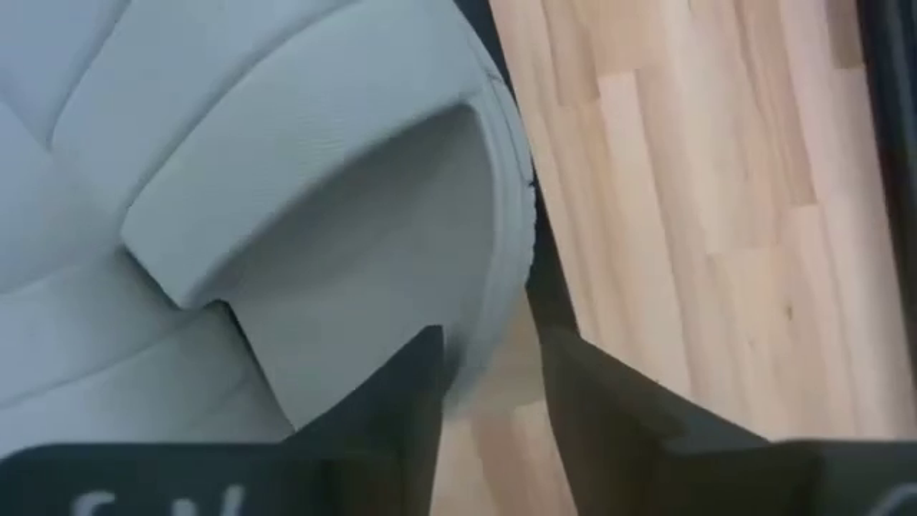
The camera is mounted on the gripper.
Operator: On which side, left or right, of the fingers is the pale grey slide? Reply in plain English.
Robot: Relative to the end effector, the pale grey slide falls on the left.
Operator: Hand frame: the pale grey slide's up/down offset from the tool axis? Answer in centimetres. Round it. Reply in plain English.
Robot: For the arm to point straight at the pale grey slide, its up/down shift in the gripper's own frame is 4 centimeters up.
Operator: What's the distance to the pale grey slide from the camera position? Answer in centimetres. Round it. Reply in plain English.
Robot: The estimated depth of the pale grey slide from the camera is 9 centimeters.
